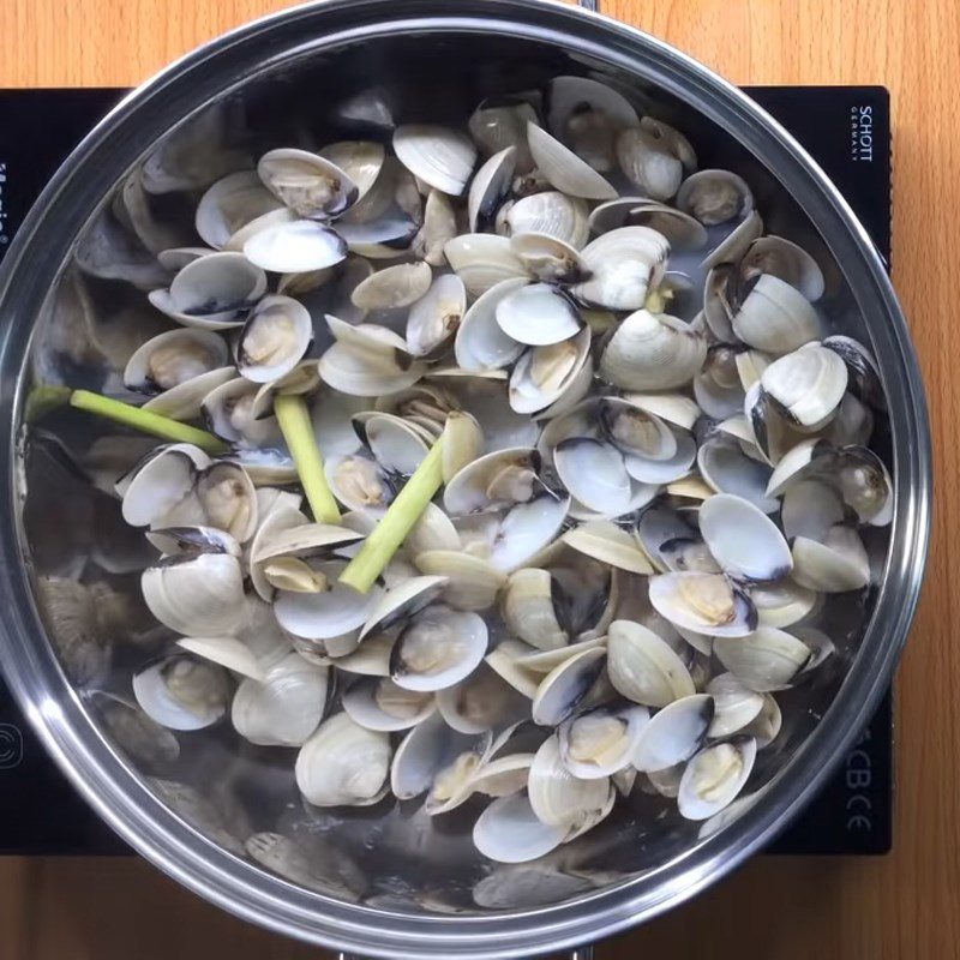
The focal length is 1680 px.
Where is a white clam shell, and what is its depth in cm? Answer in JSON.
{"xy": [763, 658], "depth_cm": 60.1}
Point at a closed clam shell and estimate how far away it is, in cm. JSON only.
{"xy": [652, 353], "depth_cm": 61.9}
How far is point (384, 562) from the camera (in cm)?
63.5
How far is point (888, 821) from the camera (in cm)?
65.6
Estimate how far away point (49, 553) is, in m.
0.62
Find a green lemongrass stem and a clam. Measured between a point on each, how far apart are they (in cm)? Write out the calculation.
Green lemongrass stem: at (145, 421), depth ≈ 64.1 cm
Clam: at (213, 292), depth ≈ 64.3 cm
Offset in the image plane ≈ 5.6 cm
Depth offset = 64.3 − 64.1 = 0.2 cm
Straight-line distance = √(offset in the image plane² + depth offset²) = √(5.6² + 0.2²) = 5.6 cm
